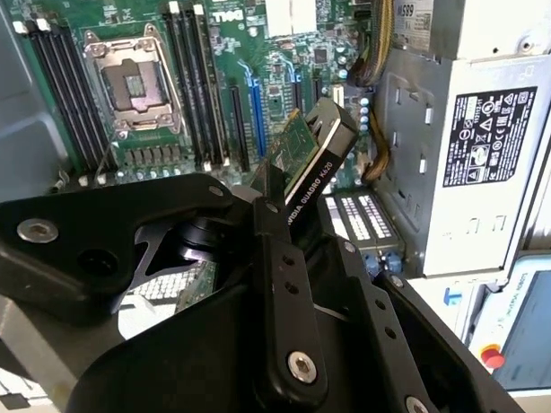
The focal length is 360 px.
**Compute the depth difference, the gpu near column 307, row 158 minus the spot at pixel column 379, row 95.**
roughly -213 millimetres

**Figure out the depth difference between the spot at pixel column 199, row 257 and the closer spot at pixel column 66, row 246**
roughly 40 millimetres

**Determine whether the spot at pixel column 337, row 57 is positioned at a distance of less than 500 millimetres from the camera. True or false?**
true

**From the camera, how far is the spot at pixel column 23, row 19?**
roughly 312 millimetres

